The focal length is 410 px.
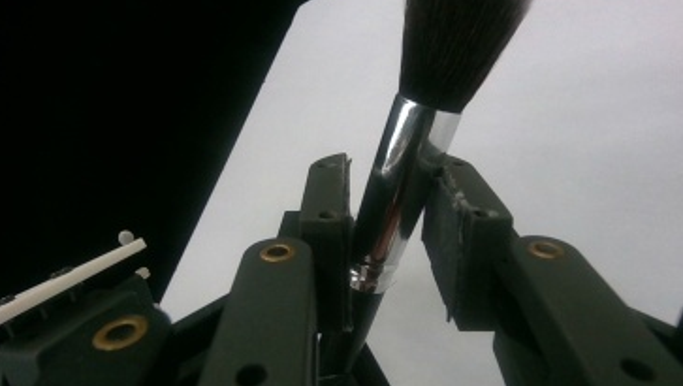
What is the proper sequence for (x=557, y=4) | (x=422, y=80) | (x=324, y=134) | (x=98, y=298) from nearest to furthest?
(x=422, y=80) < (x=98, y=298) < (x=557, y=4) < (x=324, y=134)

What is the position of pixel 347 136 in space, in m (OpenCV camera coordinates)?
(0.005, -0.047, 0.343)

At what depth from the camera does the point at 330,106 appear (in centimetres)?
38.5

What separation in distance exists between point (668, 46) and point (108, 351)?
24.2cm

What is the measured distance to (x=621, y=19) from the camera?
209mm

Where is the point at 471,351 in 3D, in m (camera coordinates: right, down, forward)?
(0.062, 0.075, 0.189)

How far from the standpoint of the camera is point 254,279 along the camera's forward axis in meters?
0.068

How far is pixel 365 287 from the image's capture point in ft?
0.339

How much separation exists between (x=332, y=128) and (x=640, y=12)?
0.231 m

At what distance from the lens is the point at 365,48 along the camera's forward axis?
386 mm

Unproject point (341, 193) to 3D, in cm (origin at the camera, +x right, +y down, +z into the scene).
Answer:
(0.0, 0.0, 9.1)

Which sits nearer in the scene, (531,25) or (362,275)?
(362,275)

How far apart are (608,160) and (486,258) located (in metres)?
0.146

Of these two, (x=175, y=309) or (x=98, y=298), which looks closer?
(x=98, y=298)

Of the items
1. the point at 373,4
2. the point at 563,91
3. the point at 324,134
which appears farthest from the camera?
the point at 373,4

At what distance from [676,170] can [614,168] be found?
23 mm

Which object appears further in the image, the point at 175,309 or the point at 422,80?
the point at 175,309

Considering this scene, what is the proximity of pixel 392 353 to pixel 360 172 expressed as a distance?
0.450ft

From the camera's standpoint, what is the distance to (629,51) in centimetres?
19.8

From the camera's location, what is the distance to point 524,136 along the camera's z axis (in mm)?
220

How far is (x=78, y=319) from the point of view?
15.1 centimetres

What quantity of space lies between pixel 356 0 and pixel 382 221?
40.5 centimetres

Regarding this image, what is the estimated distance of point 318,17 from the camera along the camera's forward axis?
0.497 m
